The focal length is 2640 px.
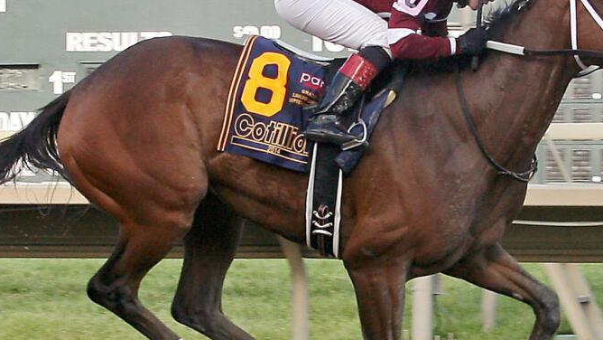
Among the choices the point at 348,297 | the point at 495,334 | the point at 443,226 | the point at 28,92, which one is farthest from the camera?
the point at 28,92

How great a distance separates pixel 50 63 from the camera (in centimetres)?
2206

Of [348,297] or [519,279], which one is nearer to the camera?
[519,279]

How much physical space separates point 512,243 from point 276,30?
8.99m

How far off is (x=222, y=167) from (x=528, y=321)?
5564 mm

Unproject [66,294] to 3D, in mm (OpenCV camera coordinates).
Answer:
(-1614, 852, 18143)

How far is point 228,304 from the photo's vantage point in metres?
17.3

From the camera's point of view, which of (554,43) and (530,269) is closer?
(554,43)

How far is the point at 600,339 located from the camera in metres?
14.2

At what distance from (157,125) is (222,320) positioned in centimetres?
107

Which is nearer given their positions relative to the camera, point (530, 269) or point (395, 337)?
point (395, 337)

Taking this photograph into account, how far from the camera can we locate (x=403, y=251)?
960 centimetres

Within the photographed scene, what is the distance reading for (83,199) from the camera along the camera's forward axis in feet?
41.6

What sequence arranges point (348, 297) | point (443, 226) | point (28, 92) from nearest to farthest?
1. point (443, 226)
2. point (348, 297)
3. point (28, 92)

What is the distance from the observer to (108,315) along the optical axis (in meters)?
16.6

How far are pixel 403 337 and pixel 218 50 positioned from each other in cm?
499

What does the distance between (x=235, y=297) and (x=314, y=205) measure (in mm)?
7984

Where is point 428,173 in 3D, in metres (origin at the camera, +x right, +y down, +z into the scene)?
(0.46, 0.01, 9.63)

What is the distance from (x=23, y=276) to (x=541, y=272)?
395 cm

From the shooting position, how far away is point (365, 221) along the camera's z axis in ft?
32.0

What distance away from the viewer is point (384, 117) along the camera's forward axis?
32.3ft

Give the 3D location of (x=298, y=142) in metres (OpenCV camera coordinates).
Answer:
(-0.01, -0.10, 9.99)

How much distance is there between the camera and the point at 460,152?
9.72 m
